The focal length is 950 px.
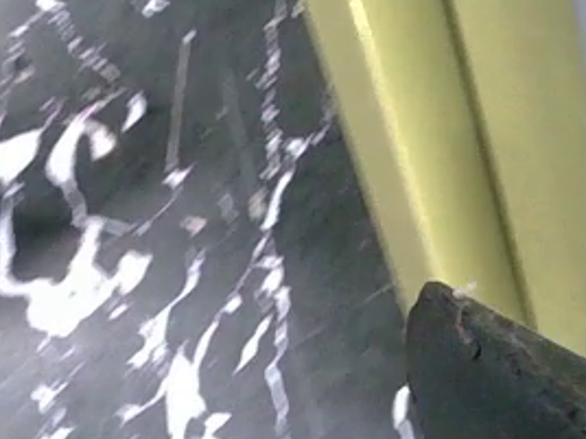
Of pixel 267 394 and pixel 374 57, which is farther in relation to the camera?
pixel 267 394

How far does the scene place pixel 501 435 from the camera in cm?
11.7

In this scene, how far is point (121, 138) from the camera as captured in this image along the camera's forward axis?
170 mm

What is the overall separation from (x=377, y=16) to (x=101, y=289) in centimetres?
7.1

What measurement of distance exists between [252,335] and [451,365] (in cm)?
7.3

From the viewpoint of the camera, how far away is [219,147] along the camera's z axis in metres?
0.18

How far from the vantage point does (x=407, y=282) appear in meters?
0.21

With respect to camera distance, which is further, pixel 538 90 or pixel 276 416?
pixel 276 416

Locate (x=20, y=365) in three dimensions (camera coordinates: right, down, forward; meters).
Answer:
(-0.050, 0.027, 0.170)

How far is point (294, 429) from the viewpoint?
0.21 meters

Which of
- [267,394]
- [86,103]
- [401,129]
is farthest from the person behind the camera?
[267,394]

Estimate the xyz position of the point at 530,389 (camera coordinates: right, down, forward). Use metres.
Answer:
(0.025, 0.018, 0.109)

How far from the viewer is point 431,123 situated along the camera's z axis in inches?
7.47

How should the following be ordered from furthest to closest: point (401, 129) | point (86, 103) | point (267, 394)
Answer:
point (267, 394), point (401, 129), point (86, 103)

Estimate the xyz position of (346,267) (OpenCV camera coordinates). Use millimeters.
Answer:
(11, 10, 211)

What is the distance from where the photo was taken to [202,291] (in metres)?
0.19

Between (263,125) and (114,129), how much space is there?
0.03 m

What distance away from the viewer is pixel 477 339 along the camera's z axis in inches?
4.91

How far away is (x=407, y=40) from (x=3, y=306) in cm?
8.8

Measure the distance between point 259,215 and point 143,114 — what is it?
0.04m

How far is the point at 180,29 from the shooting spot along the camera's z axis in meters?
0.17

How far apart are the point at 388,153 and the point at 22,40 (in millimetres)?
74

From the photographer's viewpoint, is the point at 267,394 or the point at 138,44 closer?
the point at 138,44
